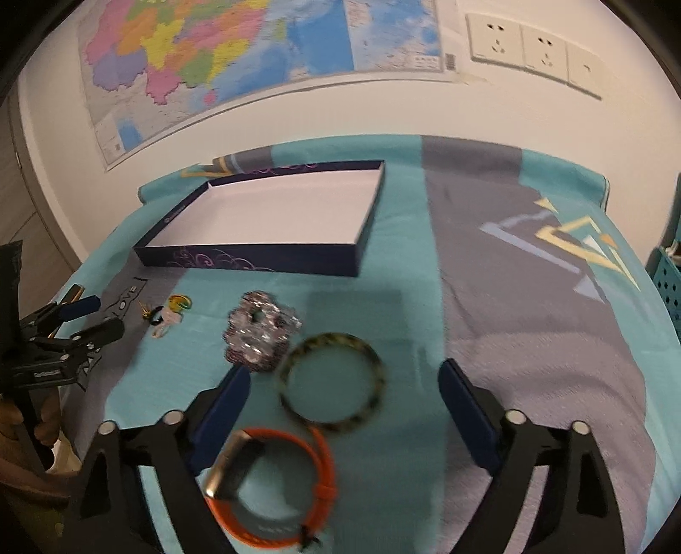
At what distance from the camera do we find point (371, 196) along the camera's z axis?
0.960 ft

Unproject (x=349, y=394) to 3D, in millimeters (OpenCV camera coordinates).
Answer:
(4, 56, 139)

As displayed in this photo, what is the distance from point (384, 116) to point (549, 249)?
308 mm

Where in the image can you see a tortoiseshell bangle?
(332,382)

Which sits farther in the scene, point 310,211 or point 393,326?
point 310,211

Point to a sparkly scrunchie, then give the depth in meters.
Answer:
(260, 335), 0.159 meters

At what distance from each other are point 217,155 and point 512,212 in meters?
0.526

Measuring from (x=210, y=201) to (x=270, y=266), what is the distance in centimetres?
26.0

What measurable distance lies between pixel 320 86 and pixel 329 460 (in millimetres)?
462

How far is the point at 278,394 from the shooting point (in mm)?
144

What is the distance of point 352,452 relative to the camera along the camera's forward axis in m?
0.116

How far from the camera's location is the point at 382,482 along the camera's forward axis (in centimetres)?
10.2

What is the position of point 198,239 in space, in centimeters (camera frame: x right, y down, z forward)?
(-18.2, -7.0, 28.8)

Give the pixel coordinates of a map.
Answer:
[234,56]

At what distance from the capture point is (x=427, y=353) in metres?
0.149

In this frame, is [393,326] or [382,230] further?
[382,230]

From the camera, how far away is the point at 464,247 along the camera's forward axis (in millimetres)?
209

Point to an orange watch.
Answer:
(273,482)

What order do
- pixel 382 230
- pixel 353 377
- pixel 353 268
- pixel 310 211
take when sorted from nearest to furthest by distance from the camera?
1. pixel 353 377
2. pixel 353 268
3. pixel 382 230
4. pixel 310 211

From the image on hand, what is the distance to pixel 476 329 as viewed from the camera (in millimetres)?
152

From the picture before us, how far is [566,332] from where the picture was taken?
0.436 ft
